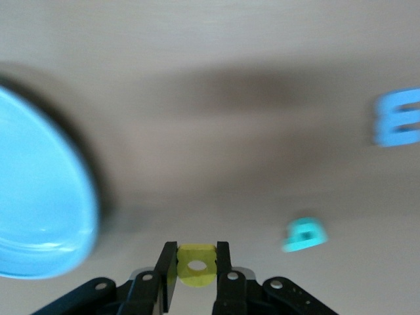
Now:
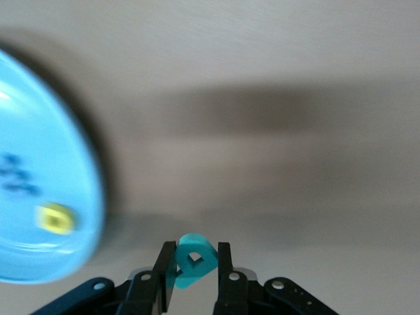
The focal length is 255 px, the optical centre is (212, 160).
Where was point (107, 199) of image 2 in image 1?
[100, 201]
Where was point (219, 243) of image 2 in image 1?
on the gripper
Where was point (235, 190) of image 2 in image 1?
[211, 188]
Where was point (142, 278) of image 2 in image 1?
on the gripper
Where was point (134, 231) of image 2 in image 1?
[126, 228]
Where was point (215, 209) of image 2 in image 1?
[195, 205]
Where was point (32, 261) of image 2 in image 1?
[35, 259]
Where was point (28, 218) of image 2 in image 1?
[28, 221]
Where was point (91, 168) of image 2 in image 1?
[84, 176]
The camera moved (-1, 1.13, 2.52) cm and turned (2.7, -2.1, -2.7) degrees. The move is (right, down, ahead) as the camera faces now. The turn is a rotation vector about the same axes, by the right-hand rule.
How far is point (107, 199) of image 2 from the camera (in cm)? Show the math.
In image 1: (100, 201)
Lens distortion: small
Without the rotation = (100, 201) rotated by (-2.7, 2.1, 2.7) degrees = (108, 208)
Disparity in y = 208 − 199 = 9 px, too small to triangulate
Depth by eye ≈ 19.3 cm
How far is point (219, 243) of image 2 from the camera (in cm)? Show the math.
In image 1: it moves with the camera, so can't triangulate
Depth by eye ≈ 15.6 cm
